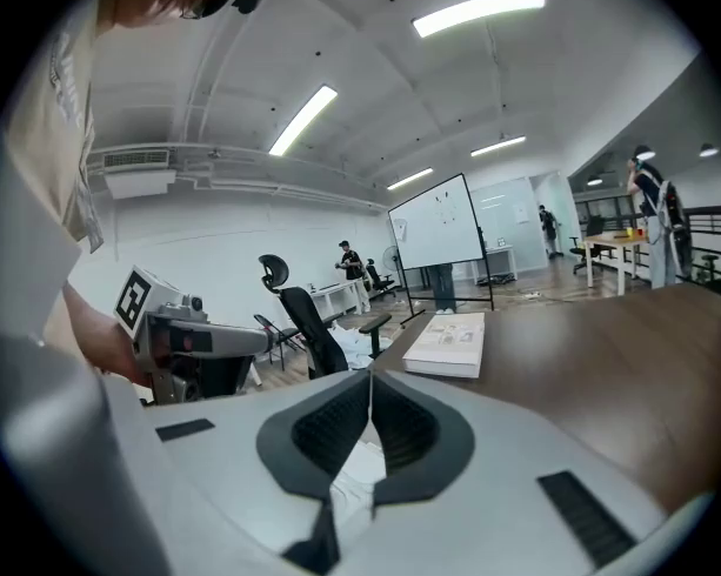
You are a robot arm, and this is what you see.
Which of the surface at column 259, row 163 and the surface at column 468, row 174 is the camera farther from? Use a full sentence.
Comparing the surface at column 468, row 174 and the surface at column 259, row 163, the more distant object is the surface at column 468, row 174.
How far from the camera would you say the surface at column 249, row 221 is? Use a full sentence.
The depth at the surface at column 249, row 221 is 2.82 m.
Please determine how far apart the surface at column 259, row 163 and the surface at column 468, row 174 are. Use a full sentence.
Going straight from the surface at column 259, row 163 to the surface at column 468, row 174 covers 4.84 m.
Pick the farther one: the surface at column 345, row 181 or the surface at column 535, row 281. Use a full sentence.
Of the pair the surface at column 345, row 181 and the surface at column 535, row 281, the one farther out is the surface at column 345, row 181.
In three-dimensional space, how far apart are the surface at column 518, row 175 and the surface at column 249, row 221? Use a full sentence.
A string stretched from the surface at column 518, row 175 to the surface at column 249, row 221 would measure 5.91 m.
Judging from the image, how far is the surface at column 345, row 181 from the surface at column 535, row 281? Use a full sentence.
The straight-line distance between the surface at column 345, row 181 and the surface at column 535, row 281 is 5.03 m.
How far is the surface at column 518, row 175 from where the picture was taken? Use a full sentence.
The depth at the surface at column 518, row 175 is 2.87 m.
